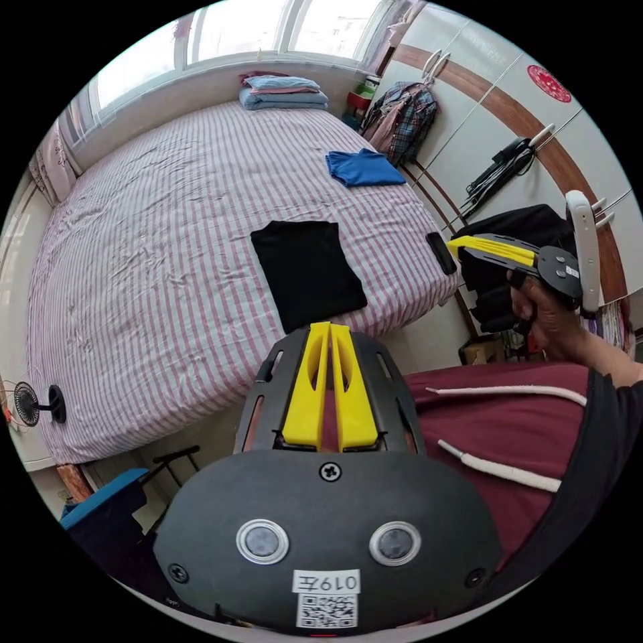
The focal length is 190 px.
Say which is nearer to the lens: point (411, 357) or point (264, 250). Answer in a sentence. Answer: Pretty sure it's point (264, 250).
Depth to point (206, 350), please. In centimetres, please. Answer in a sentence. Answer: It's roughly 45.1 centimeters from the lens.
Where along the depth axis is point (386, 220), counting from the camera (centimetres)? Answer in a sentence. Answer: It's about 65.2 centimeters away.
Depth-wise, point (175, 373) or point (273, 439): which comes first? Tell me briefly. Answer: Point (273, 439), I think.
What's the camera's distance to point (478, 296) (centimetres)? Answer in a sentence. Answer: The depth is 109.1 centimeters.
